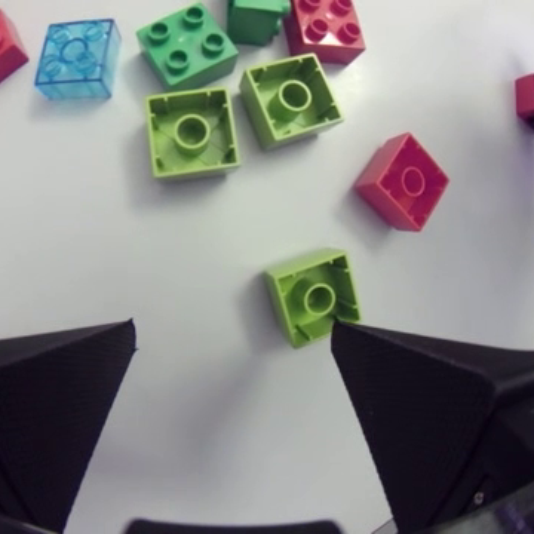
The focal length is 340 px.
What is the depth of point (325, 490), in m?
0.161
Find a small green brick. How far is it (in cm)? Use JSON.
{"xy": [310, 284], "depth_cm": 12.9}
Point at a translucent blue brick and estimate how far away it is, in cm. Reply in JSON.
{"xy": [83, 43], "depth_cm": 11.3}
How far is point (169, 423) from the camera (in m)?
0.147
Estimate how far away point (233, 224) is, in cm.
14.4
